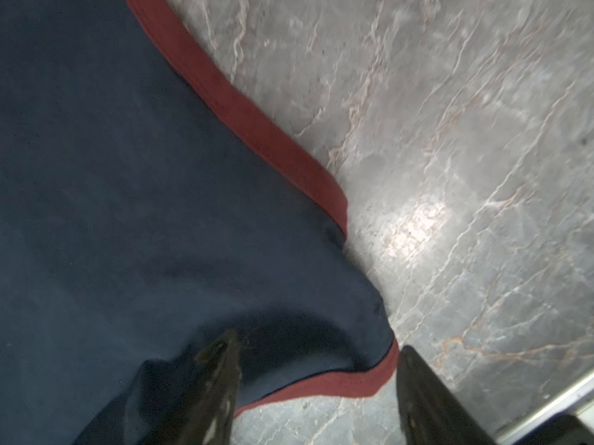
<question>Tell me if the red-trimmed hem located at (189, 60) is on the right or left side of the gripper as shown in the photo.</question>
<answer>left</answer>
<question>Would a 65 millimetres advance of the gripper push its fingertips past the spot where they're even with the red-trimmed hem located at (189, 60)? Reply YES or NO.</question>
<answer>NO</answer>
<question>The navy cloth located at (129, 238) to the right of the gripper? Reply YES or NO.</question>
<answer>NO</answer>
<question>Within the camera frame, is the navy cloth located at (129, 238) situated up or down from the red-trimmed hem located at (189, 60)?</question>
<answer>down</answer>
